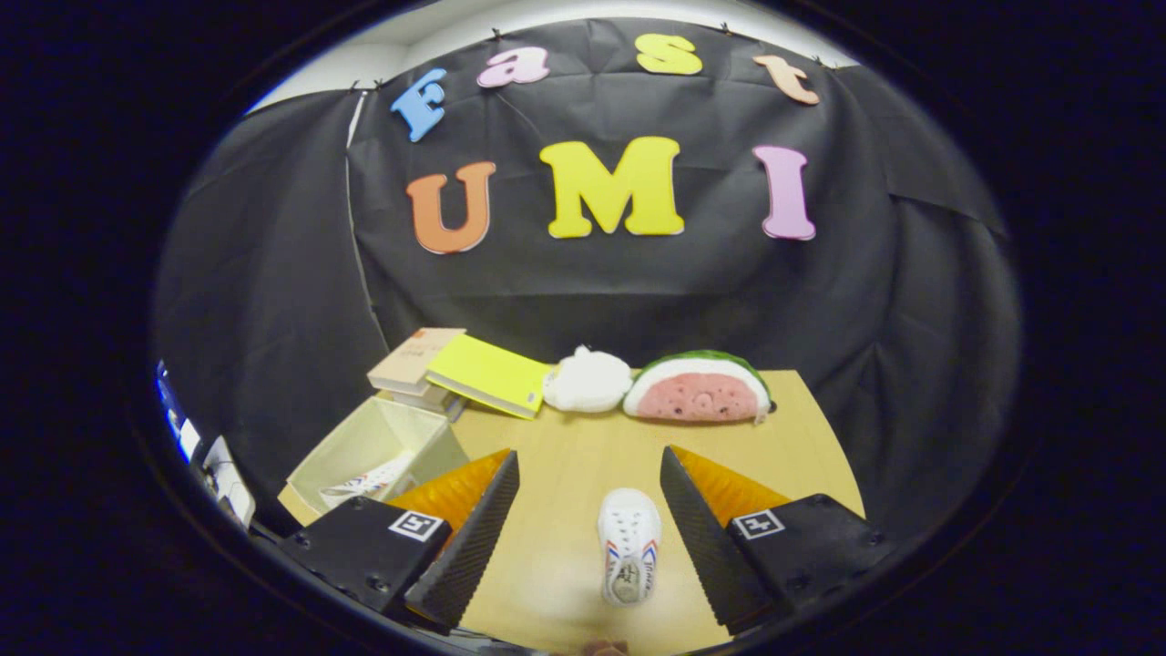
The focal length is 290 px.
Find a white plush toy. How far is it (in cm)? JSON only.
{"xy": [588, 381], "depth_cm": 56.7}
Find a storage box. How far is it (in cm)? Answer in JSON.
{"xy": [390, 429], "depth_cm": 43.7}
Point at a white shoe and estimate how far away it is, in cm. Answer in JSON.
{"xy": [629, 517], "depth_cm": 30.3}
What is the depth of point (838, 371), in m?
0.719
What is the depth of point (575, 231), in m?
0.687
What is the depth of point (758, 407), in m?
0.483
